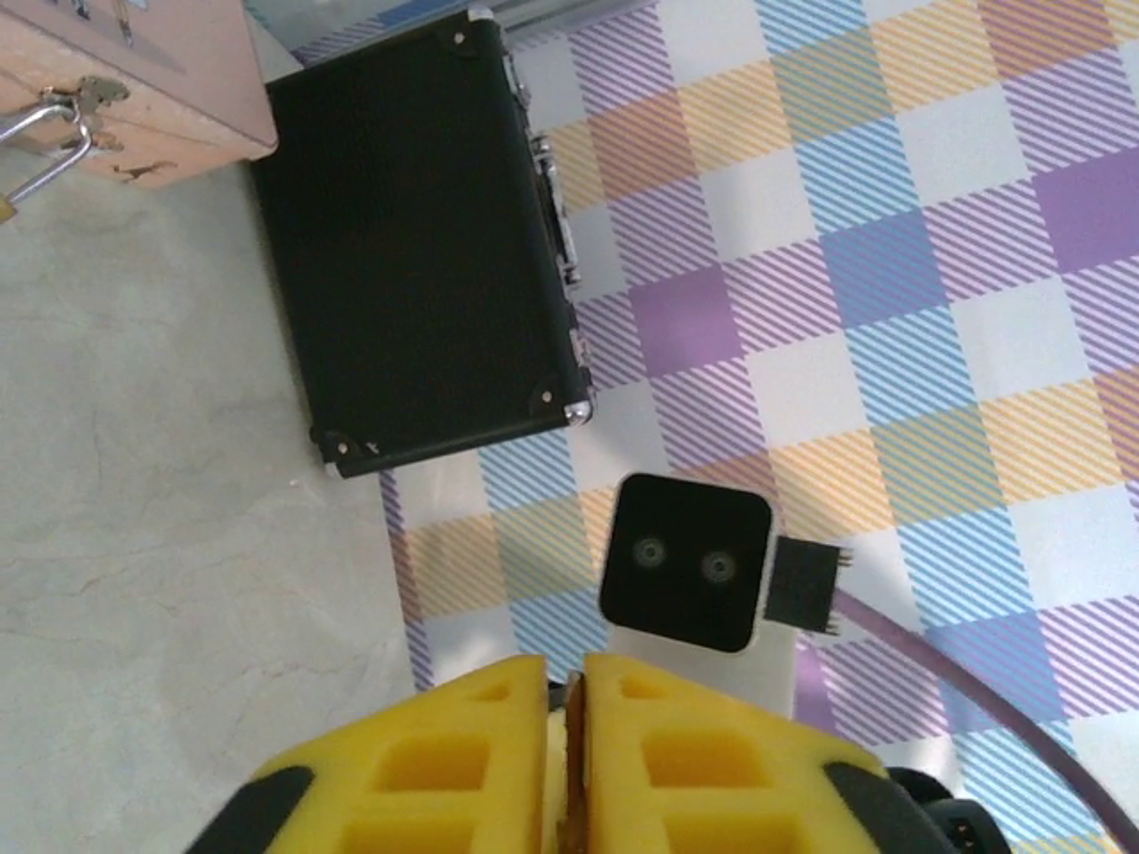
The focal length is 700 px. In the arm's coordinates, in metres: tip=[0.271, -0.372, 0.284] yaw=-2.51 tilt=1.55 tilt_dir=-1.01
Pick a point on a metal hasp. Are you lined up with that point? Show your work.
Metal hasp: at (77, 105)
Going straight down, the gripper lands: left of the picture
Offset right in the picture ≈ -0.109 m (as if seen from straight overhead; perspective puts the point's pixel right of the landing spot)
Offset up in the picture ≈ 0.269 m
Picture right, in the arm's axes = (cos(yaw), sin(yaw)) = (cos(-2.51), sin(-2.51)) = (-0.807, -0.590)
Picture up, in the arm's axes = (-sin(yaw), cos(yaw)) = (0.590, -0.807)
Move = offset right * picture right + offset up * picture up = -0.109 * (-0.807, -0.590) + 0.269 * (0.590, -0.807) = (0.247, -0.153) m
Goal = tip + move = (0.271, -0.372) + (0.247, -0.153) = (0.518, -0.525) m
Distance to move = sqrt(0.247^2 + (-0.153)^2) = 0.291 m
Lined up (within 0.02 m)? 0.291 >= 0.02, so no
